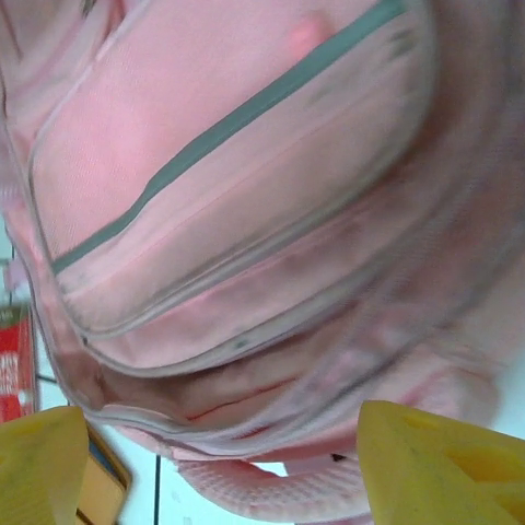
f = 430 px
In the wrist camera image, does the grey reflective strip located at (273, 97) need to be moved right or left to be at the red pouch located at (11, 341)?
left
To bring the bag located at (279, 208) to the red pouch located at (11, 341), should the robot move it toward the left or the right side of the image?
left
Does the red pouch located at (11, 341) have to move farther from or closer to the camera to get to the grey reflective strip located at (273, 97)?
closer
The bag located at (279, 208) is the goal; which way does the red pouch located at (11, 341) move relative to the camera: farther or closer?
closer
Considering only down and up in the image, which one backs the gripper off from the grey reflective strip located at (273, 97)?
down
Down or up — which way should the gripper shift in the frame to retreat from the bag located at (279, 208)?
down
